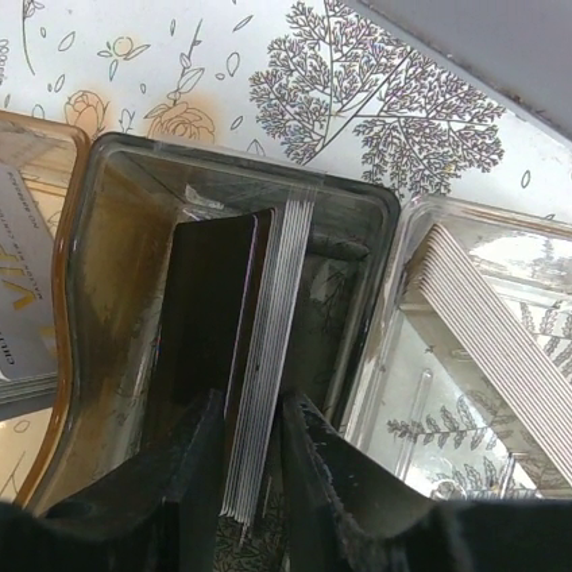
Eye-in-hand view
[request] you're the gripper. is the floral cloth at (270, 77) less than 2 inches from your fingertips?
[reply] no
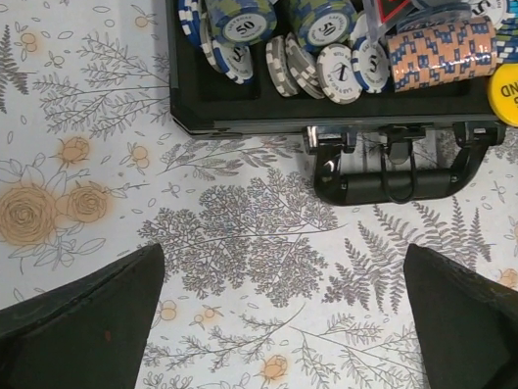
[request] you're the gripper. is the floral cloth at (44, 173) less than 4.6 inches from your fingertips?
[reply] no
